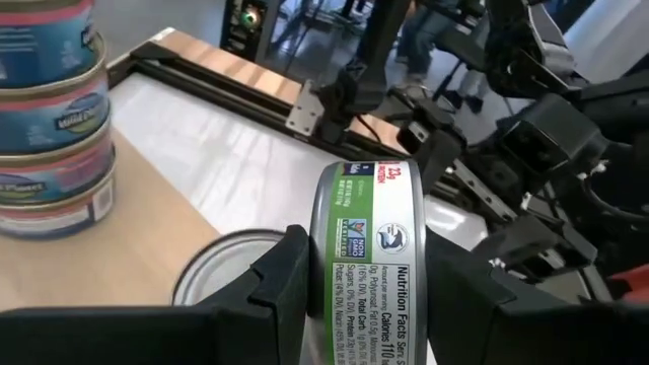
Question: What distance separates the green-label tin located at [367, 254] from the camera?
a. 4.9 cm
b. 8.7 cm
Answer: b

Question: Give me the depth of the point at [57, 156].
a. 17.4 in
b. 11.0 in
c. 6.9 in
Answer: c

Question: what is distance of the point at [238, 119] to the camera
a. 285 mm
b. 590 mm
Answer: b

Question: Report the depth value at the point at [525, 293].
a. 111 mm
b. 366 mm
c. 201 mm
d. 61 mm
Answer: d

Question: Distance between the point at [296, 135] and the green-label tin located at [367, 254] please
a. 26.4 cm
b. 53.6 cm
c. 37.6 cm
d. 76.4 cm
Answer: b

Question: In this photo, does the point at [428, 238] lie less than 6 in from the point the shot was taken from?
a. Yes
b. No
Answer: a

